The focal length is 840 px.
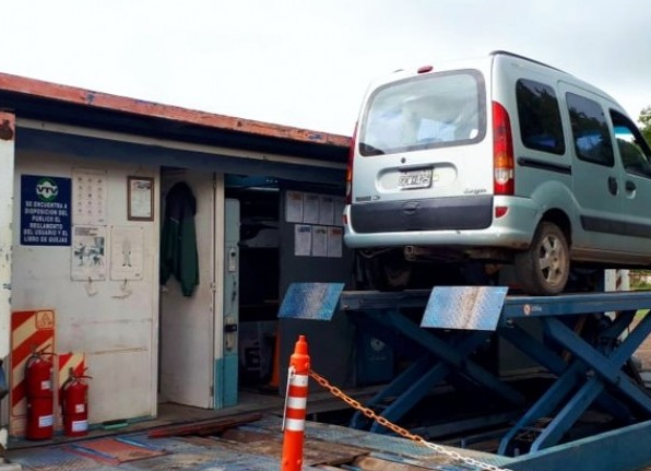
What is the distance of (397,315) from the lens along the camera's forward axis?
286 inches

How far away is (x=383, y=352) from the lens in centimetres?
950

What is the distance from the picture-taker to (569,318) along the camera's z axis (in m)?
8.36

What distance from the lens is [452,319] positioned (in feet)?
19.5

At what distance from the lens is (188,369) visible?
25.6 feet

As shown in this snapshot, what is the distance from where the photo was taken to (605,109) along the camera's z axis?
7.73m

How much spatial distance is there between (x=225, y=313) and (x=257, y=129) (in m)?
1.80

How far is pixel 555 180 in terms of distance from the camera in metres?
6.78

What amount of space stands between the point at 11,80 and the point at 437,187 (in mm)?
3180

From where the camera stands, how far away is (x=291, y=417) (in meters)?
4.01

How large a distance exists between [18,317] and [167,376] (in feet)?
6.64

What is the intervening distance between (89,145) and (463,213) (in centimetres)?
290

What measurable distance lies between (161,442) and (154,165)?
226 centimetres

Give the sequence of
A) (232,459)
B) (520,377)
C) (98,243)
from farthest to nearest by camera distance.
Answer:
(520,377)
(98,243)
(232,459)

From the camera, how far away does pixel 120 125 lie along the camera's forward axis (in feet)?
21.4

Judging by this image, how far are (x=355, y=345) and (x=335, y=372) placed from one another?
400mm

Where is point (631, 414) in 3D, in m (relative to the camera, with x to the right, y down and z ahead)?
(2.98, 1.75, 8.29)

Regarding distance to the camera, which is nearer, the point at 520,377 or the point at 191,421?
the point at 191,421

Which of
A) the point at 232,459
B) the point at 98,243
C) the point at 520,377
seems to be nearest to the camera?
the point at 232,459

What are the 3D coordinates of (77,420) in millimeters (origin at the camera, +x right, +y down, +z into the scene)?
(-1886, 1401, 6350)

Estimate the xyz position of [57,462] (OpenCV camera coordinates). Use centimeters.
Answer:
(-173, 146, 538)

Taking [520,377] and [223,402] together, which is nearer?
[223,402]

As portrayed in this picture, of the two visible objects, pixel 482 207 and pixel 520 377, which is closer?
pixel 482 207
